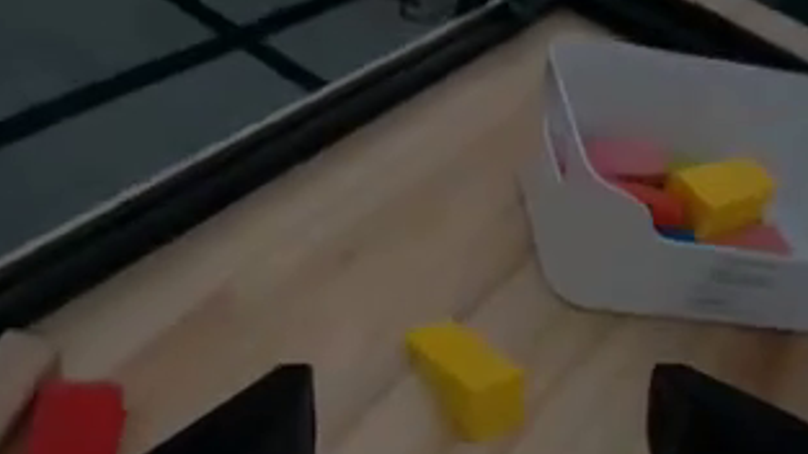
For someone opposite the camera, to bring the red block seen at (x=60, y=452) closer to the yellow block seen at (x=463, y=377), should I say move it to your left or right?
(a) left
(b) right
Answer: a
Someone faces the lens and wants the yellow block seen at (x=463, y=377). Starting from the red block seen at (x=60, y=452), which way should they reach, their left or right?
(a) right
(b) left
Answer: b
